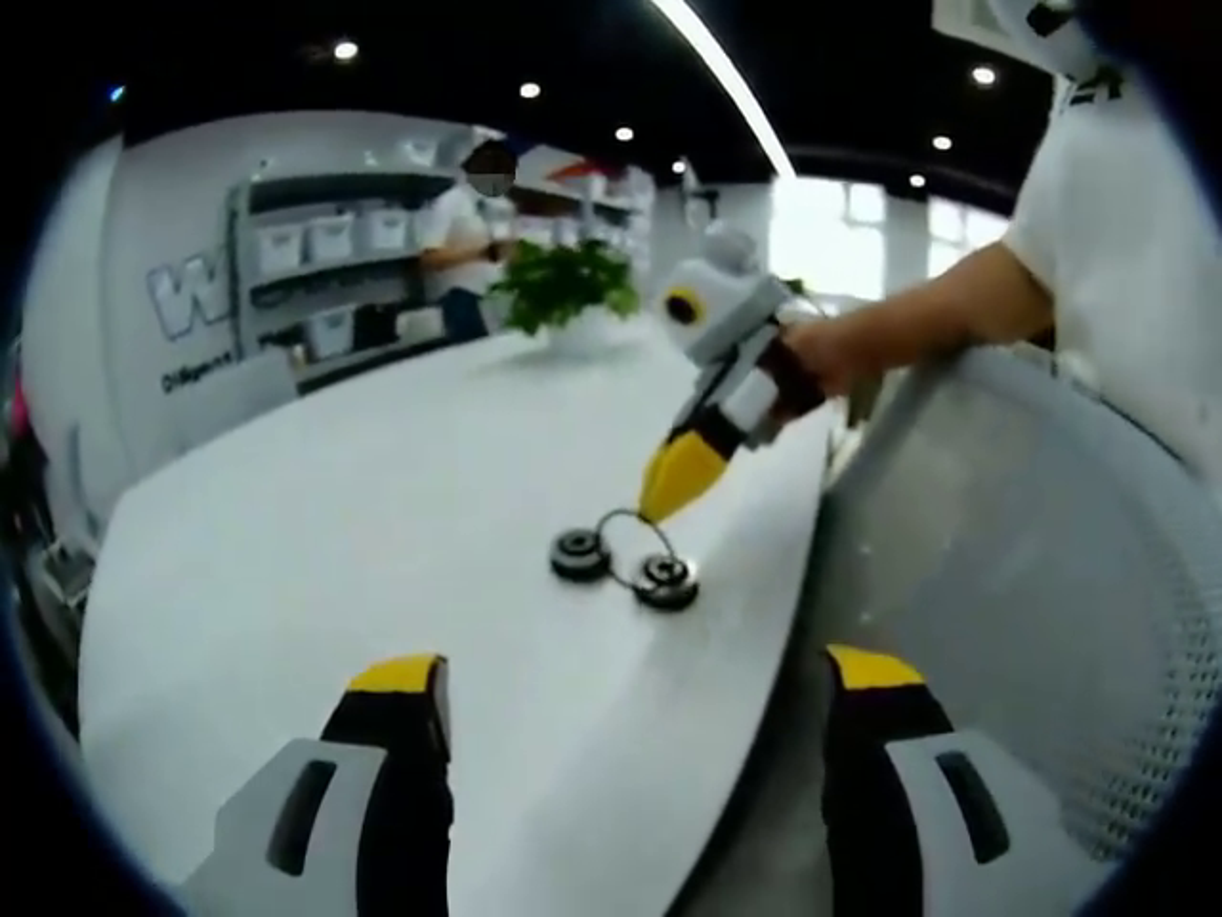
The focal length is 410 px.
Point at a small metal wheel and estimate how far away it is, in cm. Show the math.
Position in the image: (579, 553)
Endpoints: (550, 555), (610, 555)
Size in the image = 610 - 550 = 60 px
Real size ~ 4.0 cm
Distance from the camera = focal length * real size / size in the image = 410 * 4.0 / 60 = 27.3 cm
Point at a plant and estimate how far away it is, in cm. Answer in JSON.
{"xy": [548, 285], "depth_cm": 83.0}
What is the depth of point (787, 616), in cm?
23.1
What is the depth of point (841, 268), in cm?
391.5
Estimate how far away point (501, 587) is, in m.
0.263
